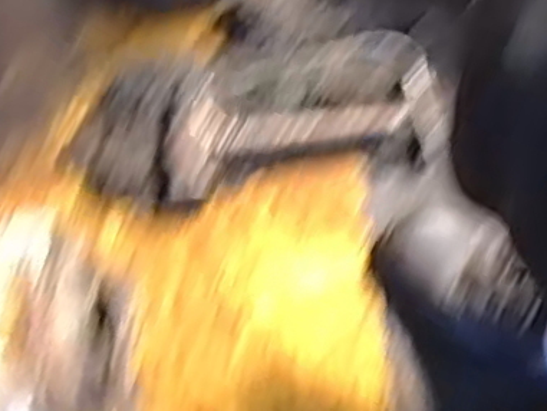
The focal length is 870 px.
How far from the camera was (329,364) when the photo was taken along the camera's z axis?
76.0cm

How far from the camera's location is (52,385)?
2.025ft

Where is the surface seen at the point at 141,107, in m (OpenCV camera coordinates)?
(-0.124, -0.093, 0.837)

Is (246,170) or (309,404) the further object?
(246,170)

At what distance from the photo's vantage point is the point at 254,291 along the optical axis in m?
0.799

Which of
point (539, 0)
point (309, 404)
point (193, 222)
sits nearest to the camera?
point (539, 0)

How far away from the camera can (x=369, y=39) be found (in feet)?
2.711

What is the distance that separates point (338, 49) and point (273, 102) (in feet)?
0.278

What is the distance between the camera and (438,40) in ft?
2.653

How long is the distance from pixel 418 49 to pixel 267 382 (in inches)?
13.30

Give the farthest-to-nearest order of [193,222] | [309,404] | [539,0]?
[193,222] → [309,404] → [539,0]

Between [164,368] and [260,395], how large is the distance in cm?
9.1

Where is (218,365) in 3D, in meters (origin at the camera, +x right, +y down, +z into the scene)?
(-0.048, 0.142, 0.780)

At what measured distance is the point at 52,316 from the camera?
0.623 m

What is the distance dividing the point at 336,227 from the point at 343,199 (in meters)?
0.028

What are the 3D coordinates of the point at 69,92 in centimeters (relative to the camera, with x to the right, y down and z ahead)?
(-20.4, -11.4, 90.0)

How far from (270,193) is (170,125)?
11.3 centimetres

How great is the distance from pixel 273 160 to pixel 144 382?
232 millimetres

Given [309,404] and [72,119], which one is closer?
[309,404]

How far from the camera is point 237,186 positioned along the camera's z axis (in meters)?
0.832

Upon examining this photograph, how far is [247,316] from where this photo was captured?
791mm

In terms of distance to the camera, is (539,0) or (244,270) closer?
(539,0)

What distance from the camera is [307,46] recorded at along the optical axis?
0.834 meters
